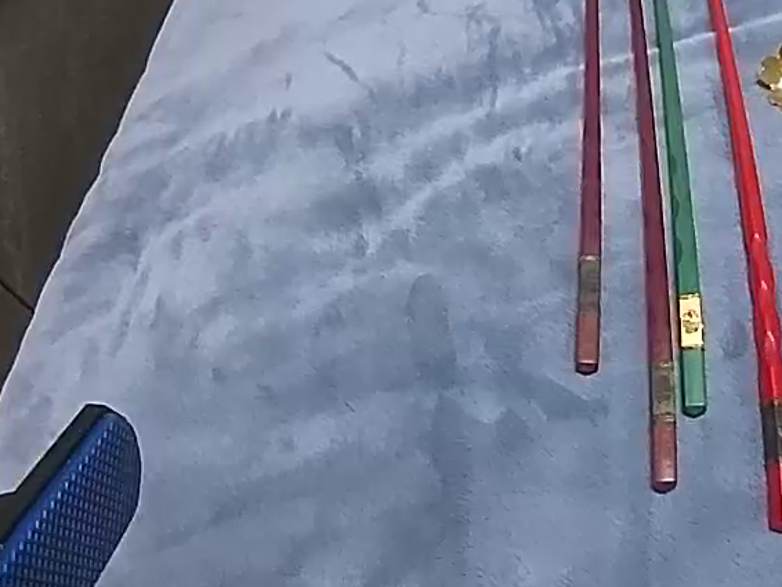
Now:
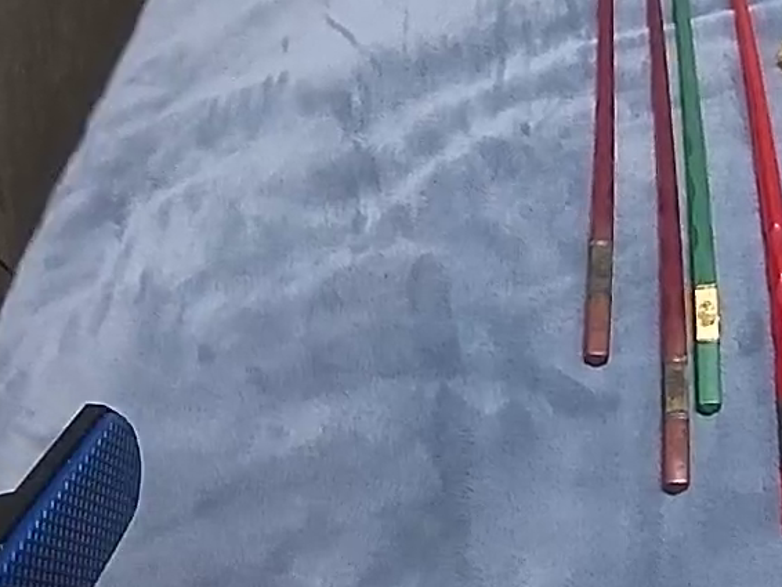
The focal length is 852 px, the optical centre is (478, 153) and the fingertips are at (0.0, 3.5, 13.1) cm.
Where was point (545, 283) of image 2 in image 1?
[537, 298]
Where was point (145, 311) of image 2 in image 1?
[161, 336]
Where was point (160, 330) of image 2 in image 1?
[175, 354]
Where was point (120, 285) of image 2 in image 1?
[137, 312]
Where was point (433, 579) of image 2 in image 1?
[434, 578]
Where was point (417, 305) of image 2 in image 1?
[416, 323]
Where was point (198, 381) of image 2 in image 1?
[211, 399]
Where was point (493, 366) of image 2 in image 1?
[489, 377]
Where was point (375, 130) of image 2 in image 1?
[374, 160]
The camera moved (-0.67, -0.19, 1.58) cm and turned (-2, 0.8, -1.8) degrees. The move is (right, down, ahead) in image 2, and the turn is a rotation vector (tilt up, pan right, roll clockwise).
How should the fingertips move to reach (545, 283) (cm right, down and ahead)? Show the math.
Same point in image 1: (537, 298)
Lens distortion: small
Corrected for the turn = (537, 298) rotated by (2, -0.8, 1.8) degrees = (521, 269)
Disparity in x = 521 − 545 = -24 px
Pixels from centre = 521 − 478 = 43 px
Depth = (focal length × move right − pixels from centre × move ahead) ÷ disparity = (852 × (-0.67) − 43 × 1.58) ÷ (-24) = (-570.84 − 67.94) ÷ (-24) = -638.78 ÷ (-24) = 26.6 cm
Right of the camera = (x − centre x) × depth ÷ focal length = (545 − 478) × 26.6 ÷ 852 = 2.1 cm
Down from the camera = (y − centre y) × depth ÷ focal length = (283 − 153) × 26.6 ÷ 852 = 4.1 cm
Offset = (right, down, depth) − fingertips = (2.1, 4.1, 26.6) − (0.0, 3.5, 13.1) = (2.1, 0.6, 13.5) cm
Is that point where the fingertips would close? no
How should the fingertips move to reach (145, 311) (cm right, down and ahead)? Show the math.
Same point in image 1: (161, 336)
Lens distortion: too large to triangulate
Depth by eye ≈ 27.4 cm
Right of the camera ≈ -11.4 cm
Down from the camera ≈ 5.4 cm
Offset = (right, down, depth) − fingertips = (-11.4, 5.4, 27.4) − (0.0, 3.5, 13.1) = (-11.4, 1.9, 14.3) cm
Is that point where the fingertips would close? no
